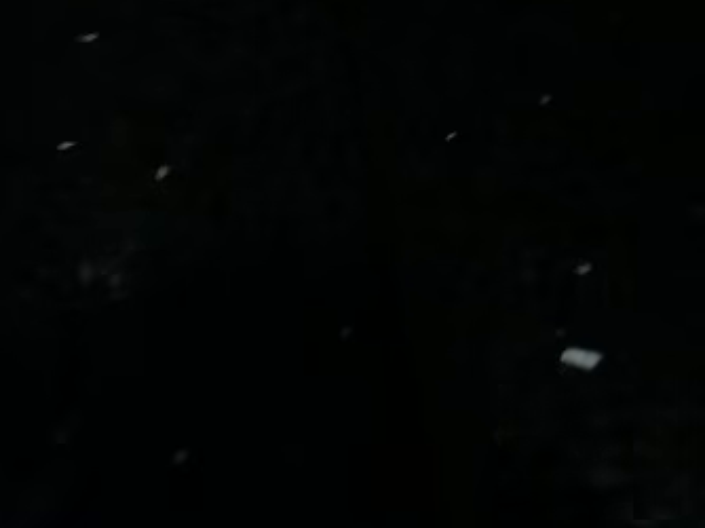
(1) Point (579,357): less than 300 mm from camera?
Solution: yes
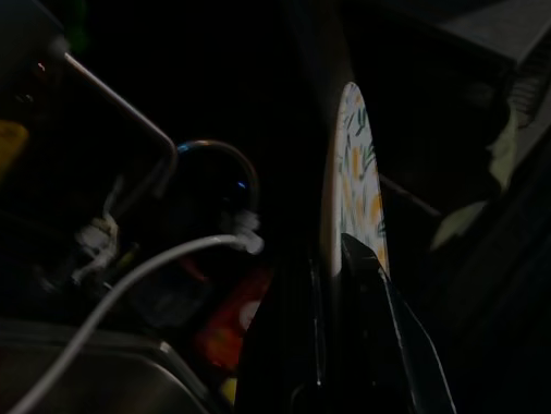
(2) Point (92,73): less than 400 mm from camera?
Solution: yes
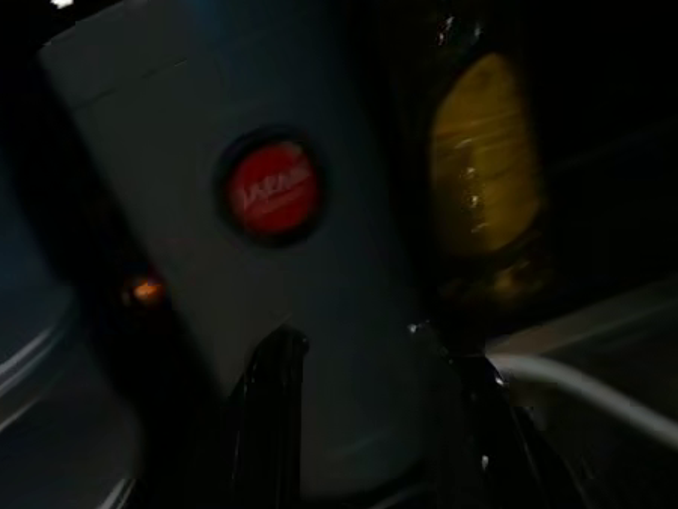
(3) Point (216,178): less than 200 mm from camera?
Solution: no
